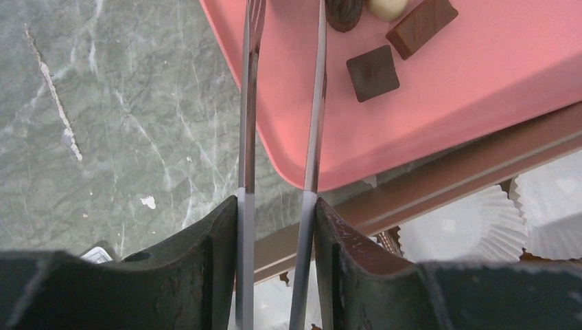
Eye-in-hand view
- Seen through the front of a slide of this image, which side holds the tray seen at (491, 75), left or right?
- Right
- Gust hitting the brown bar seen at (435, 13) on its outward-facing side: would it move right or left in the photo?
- Left
